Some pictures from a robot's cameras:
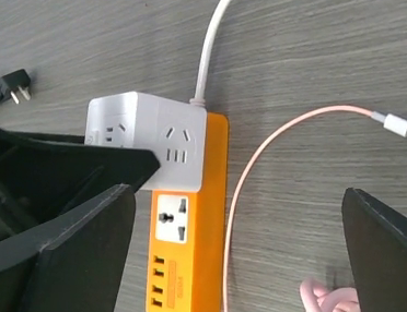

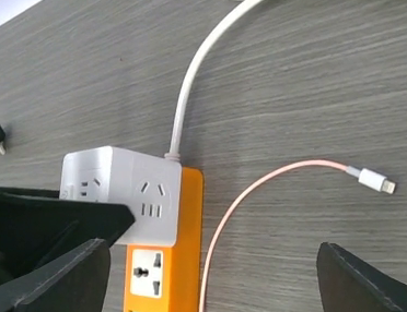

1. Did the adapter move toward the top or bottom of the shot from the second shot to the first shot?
Top.
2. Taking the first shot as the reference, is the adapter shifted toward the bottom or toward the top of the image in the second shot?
Toward the bottom.
